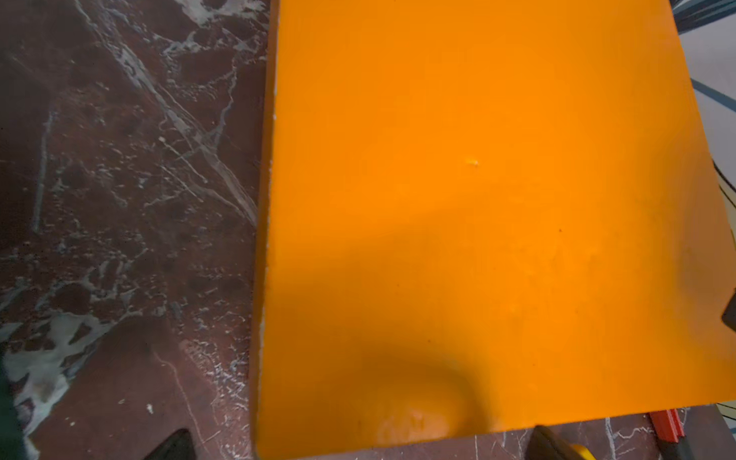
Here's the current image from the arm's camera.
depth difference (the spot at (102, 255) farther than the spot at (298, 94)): 2.6 inches.
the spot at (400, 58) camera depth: 5.2 inches.
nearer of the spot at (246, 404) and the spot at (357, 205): The spot at (357, 205).
